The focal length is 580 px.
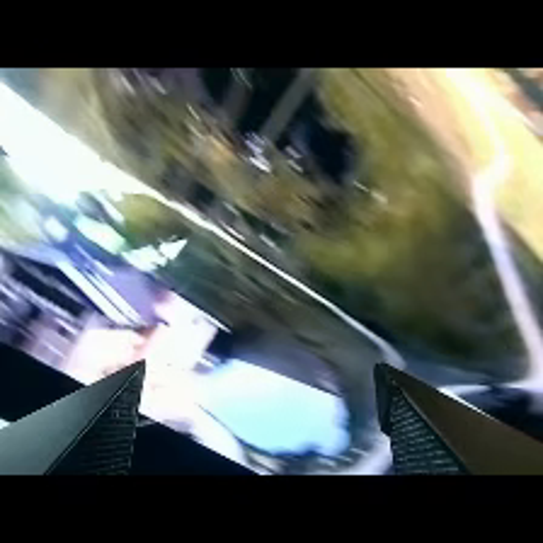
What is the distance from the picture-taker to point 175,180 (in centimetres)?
30.9

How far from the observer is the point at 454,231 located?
0.34m

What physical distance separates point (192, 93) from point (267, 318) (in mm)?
131

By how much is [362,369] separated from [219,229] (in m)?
0.13

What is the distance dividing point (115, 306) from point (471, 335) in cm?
22.0

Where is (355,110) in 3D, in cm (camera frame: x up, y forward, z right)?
(9.2, 31.2, 5.5)

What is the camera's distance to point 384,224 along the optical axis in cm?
33.5

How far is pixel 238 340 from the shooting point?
0.34 meters

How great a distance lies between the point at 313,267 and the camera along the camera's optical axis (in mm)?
336

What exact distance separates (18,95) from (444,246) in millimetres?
247

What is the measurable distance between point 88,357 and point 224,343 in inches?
3.01

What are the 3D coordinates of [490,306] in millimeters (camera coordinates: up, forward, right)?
(-16, 365, 149)

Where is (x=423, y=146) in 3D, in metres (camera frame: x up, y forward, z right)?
(0.075, 0.324, 0.094)

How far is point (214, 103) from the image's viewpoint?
0.30 meters

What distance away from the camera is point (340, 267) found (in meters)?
0.34

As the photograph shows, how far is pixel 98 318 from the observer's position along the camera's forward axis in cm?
32.0

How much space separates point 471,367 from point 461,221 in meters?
0.10

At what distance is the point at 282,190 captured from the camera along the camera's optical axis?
320 mm
